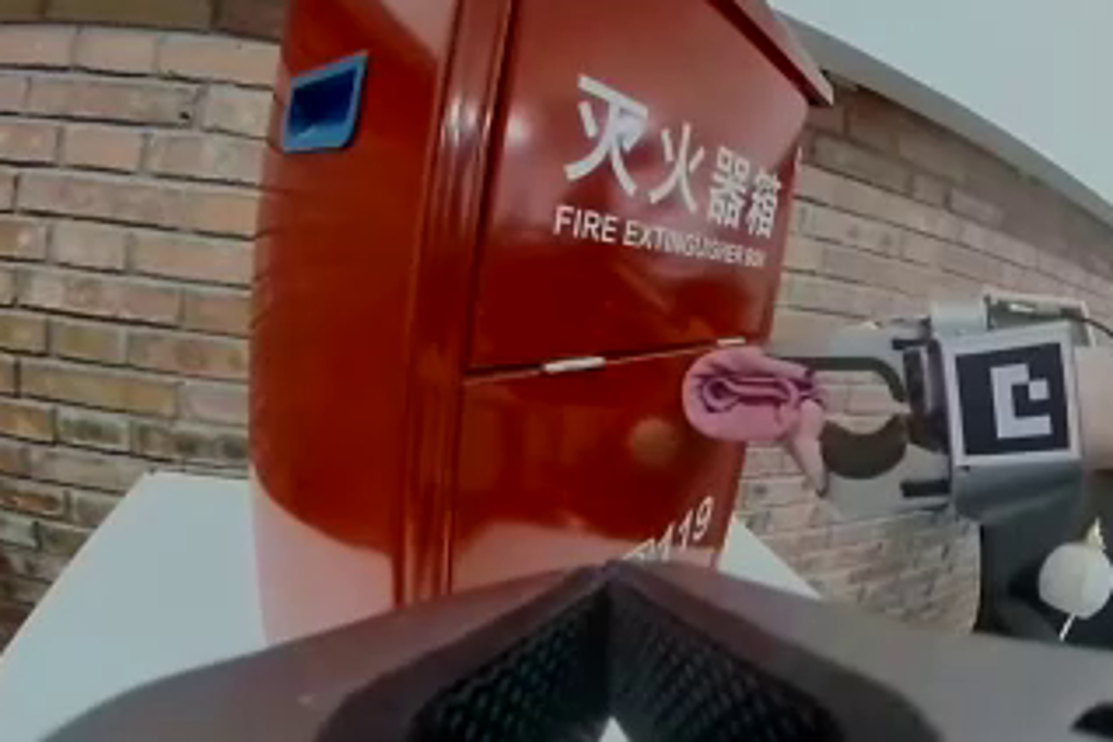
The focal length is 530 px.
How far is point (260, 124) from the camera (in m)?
0.539
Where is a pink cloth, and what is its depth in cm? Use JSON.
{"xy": [740, 397], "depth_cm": 29.6}
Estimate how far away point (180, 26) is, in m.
0.482
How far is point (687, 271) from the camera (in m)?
0.295
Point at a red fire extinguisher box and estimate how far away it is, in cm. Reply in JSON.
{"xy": [540, 110], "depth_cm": 18.8}
